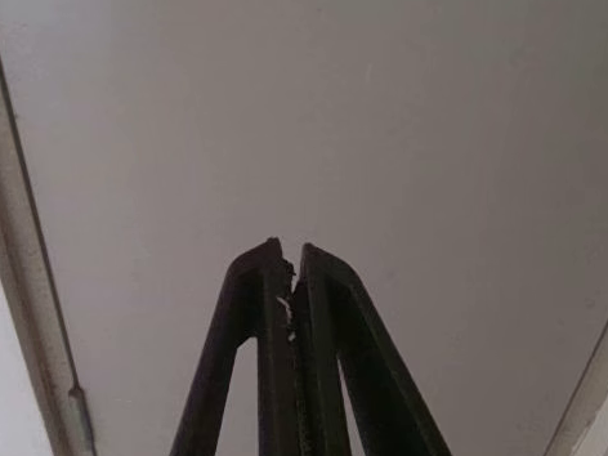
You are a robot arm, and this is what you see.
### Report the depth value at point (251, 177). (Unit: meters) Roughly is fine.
0.66 meters

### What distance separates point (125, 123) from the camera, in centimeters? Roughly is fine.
63 centimeters

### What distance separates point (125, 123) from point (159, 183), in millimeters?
60 millimeters

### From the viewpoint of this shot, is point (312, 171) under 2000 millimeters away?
yes

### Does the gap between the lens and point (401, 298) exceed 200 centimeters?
no

